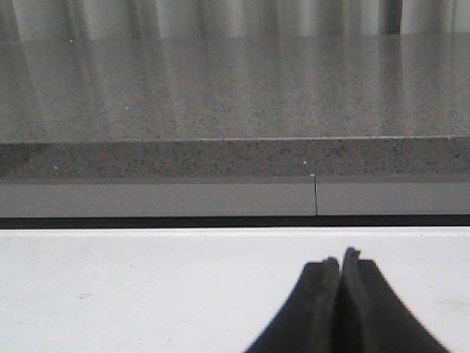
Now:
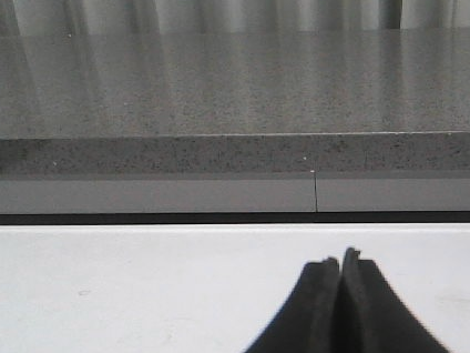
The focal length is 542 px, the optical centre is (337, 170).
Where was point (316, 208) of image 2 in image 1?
[316, 211]
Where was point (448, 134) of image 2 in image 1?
[448, 138]
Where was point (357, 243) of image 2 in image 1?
[357, 244]
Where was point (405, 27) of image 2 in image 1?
[405, 32]
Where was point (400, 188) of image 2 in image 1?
[400, 192]
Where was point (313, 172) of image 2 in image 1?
[313, 176]
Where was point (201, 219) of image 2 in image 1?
[201, 223]
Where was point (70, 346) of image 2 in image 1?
[70, 350]
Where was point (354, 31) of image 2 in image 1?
[354, 36]
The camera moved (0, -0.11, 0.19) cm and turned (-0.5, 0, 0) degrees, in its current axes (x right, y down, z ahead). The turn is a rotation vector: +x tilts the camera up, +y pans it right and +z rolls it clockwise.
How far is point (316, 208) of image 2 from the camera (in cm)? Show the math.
Match in image 1: (316, 211)
Lens distortion: small
With the camera's turn undone = (316, 211) rotated by (0.5, 0, 0) degrees = (316, 206)
Parallax in y = 206 − 208 = -2 px, too small to triangulate
Depth ≈ 55.0 cm
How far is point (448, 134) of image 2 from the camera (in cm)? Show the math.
Match in image 1: (448, 138)
Lens distortion: small
With the camera's turn undone = (448, 138) rotated by (0.5, 0, 0) degrees = (448, 133)
Parallax in y = 133 − 134 = -1 px, too small to triangulate
Depth ≈ 49.6 cm
